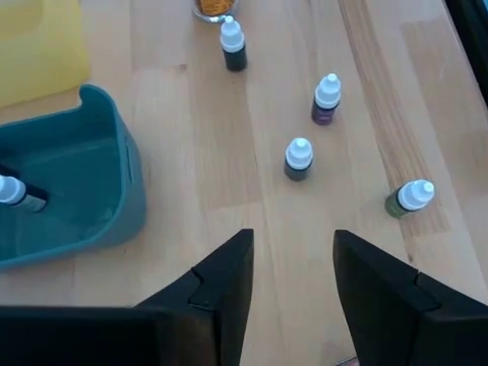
In which direction and by how much should the end effector translate sideways to align with the bottle seen at column 13, row 193? I need it in millimetres. Roughly is fine. Just the number. Positive means right.
-176
Along the direction of approach, how far does the teal bin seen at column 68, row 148 lie ahead of the tips? I need it in millimetres. Roughly is fine. Just the number.
154
Is the teal bin leftward or rightward of the gripper?
left
